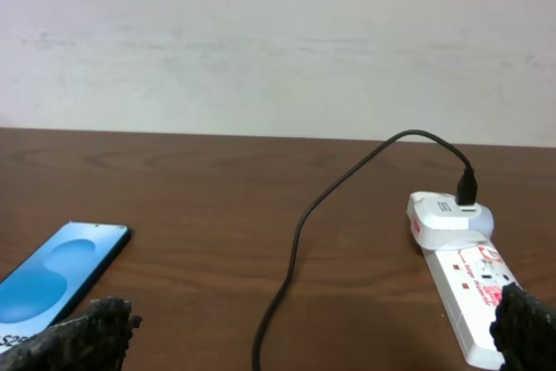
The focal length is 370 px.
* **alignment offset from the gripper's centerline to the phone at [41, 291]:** Left 219 mm, down 129 mm.
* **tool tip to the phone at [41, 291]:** 306 mm.
